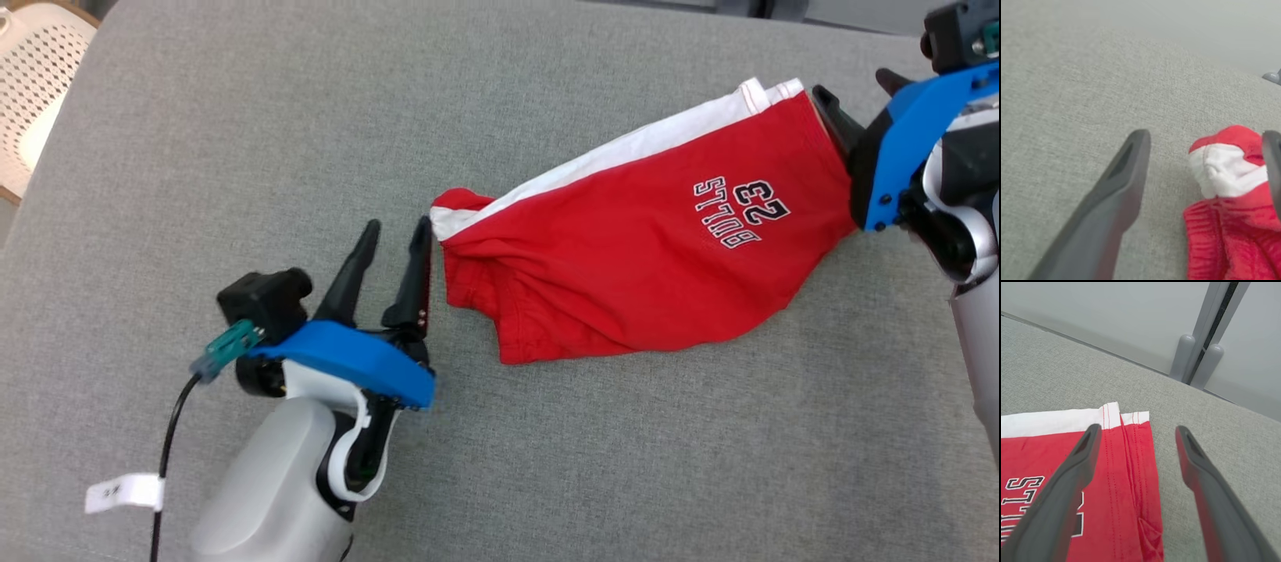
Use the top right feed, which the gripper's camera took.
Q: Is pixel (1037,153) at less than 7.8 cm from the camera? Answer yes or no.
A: No.
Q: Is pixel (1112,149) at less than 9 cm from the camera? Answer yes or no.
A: No.
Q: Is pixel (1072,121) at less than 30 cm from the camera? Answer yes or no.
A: Yes.
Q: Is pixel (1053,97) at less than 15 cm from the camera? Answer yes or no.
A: No.
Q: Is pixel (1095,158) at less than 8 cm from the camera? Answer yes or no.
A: No.
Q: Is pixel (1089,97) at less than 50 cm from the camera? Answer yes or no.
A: Yes.
